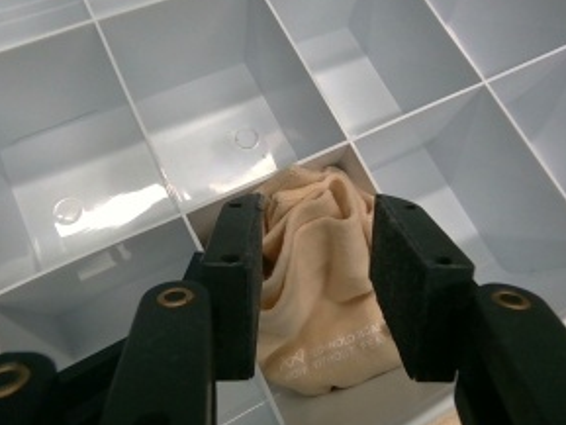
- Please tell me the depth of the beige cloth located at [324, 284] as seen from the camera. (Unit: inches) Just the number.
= 5.9
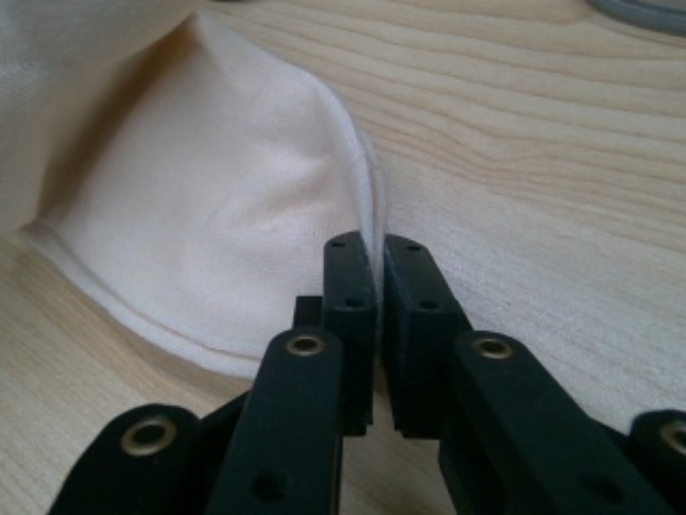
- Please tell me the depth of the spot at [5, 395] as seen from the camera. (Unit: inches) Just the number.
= 4.7
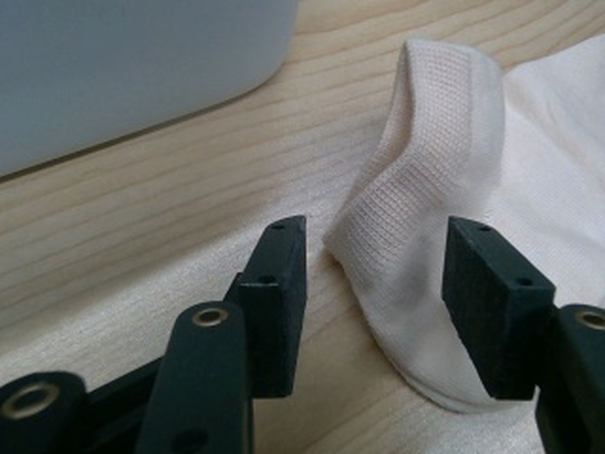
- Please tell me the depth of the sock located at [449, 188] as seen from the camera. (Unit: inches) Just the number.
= 3.7
